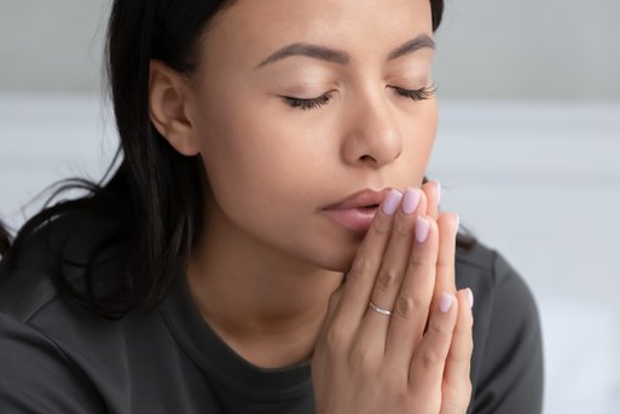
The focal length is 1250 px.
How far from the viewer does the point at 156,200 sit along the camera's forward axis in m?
1.11

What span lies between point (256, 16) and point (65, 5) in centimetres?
170

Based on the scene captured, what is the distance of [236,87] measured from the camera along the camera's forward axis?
3.26 ft

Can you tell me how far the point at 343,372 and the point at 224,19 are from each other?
297mm

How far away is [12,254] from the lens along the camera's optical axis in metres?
1.13

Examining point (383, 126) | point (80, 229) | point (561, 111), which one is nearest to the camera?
point (383, 126)

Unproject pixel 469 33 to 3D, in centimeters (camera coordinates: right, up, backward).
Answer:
(30, 33, -238)

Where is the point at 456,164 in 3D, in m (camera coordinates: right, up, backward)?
(0.27, 0.08, -2.29)

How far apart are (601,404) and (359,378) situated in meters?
1.10

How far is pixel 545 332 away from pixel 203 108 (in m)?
1.06

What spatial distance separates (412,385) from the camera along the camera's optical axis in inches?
38.6

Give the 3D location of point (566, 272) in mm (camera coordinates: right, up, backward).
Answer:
(465, -119, -2246)

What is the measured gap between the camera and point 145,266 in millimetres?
1092

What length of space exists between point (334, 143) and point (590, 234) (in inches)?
53.5

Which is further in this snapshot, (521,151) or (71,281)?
(521,151)

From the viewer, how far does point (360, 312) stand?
1.01 meters

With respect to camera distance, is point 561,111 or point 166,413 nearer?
point 166,413

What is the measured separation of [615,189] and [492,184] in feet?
0.73

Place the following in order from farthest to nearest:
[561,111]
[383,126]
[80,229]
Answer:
[561,111]
[80,229]
[383,126]

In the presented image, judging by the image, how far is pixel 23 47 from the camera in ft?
8.63

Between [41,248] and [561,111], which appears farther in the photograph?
[561,111]

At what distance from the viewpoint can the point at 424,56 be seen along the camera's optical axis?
3.36 feet

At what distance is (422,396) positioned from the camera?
0.98 m
